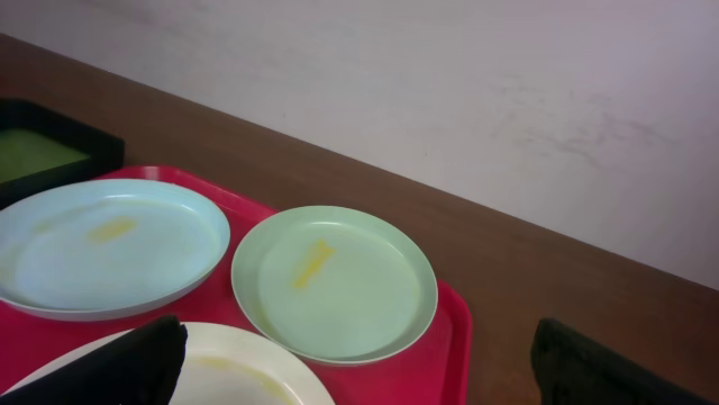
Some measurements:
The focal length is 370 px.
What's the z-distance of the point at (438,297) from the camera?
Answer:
Somewhere near 14.5 in.
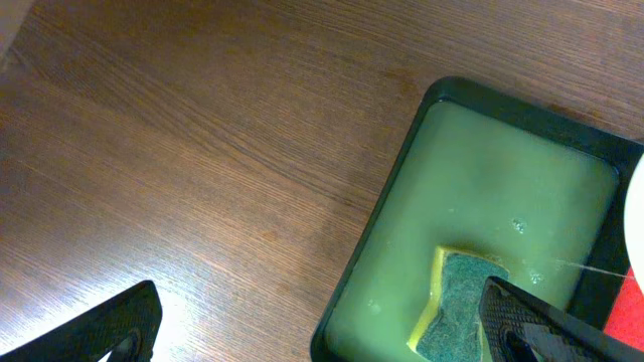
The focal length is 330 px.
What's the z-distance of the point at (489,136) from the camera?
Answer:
Somewhere near 11.8 in.
